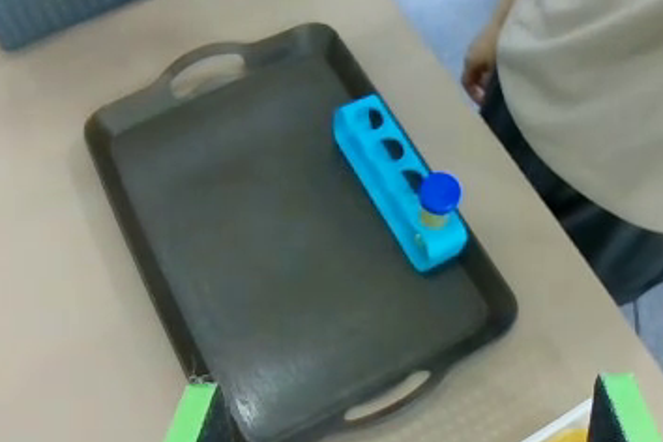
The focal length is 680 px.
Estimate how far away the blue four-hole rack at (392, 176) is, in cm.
64.3
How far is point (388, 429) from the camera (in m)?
0.565
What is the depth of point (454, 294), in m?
0.622
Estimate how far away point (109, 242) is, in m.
0.615
